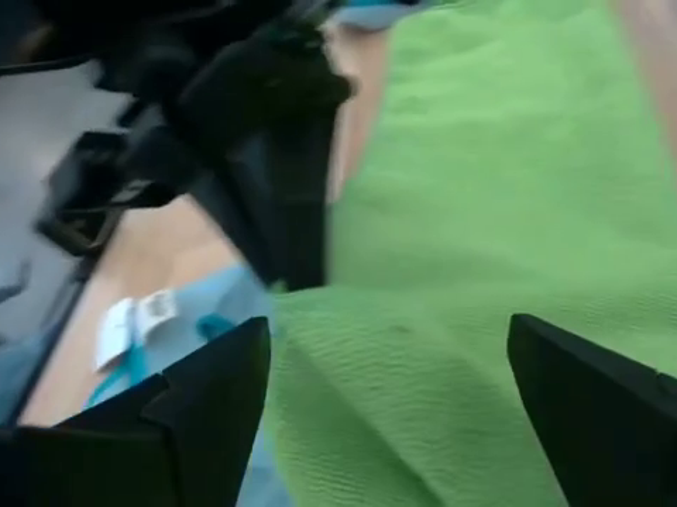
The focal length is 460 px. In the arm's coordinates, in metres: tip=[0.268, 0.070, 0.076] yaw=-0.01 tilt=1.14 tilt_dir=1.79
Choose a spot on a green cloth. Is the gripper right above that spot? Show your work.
Green cloth: at (514, 211)
Going straight down, the gripper lands at: (408, 357)
Offset right in the picture ≈ 0.039 m
Offset up in the picture ≈ 0.105 m
Picture right, in the arm's axes = (cos(yaw), sin(yaw)) = (cos(-0.01), sin(-0.01)) = (1.000, -0.010)
Picture up, in the arm's axes = (-sin(yaw), cos(yaw)) = (0.010, 1.000)
Move = offset right × picture right + offset up × picture up = 0.039 × (1.000, -0.010) + 0.105 × (0.010, 1.000) = (0.040, 0.105) m
Goal = tip + move = (0.268, 0.070) + (0.040, 0.105) = (0.308, 0.175) m
Length of the move = √(0.040² + 0.105²) = 0.112 m
Lined up (within 0.02 m)? 0.112 ≥ 0.02, so no
